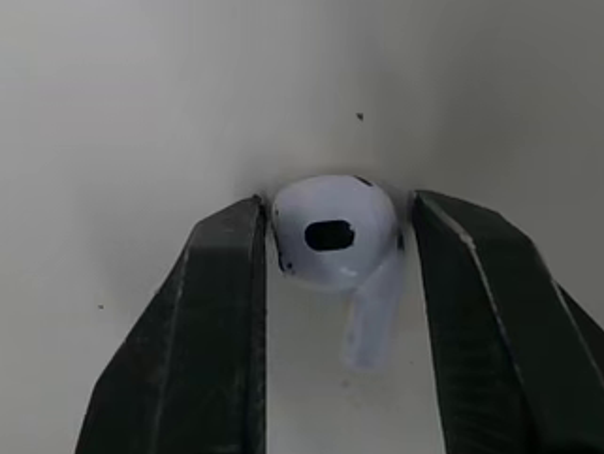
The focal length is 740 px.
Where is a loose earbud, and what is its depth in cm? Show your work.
Position in the image: (335, 242)
Opposite edges: (300, 282), (402, 261)
Span in the image = √((402 − 300)² + (282 − 261)²) = 104 px
Real span ≈ 1.5 cm
Depth = focal length × real span / span in the image = 740 × 1.5 / 104 = 10.7 cm
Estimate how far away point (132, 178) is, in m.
0.104
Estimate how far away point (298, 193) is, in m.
0.100
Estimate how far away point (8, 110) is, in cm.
10.1
